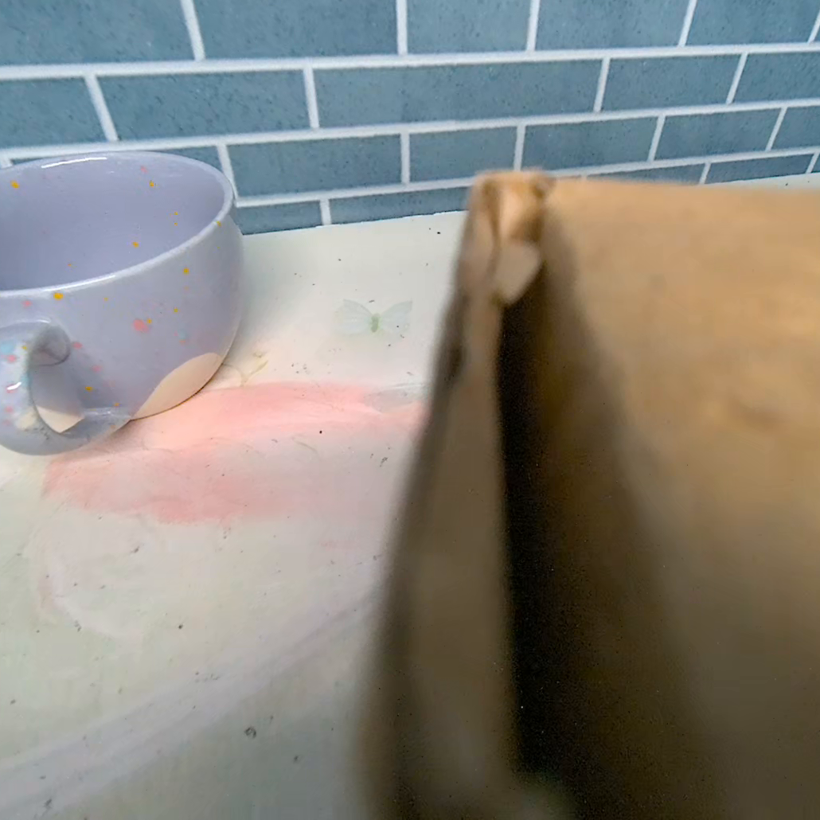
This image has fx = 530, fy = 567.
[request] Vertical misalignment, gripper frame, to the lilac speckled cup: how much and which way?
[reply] Up 2.0 cm
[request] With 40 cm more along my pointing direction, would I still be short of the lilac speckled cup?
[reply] No
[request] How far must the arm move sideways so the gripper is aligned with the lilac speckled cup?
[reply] Left 19.0 cm
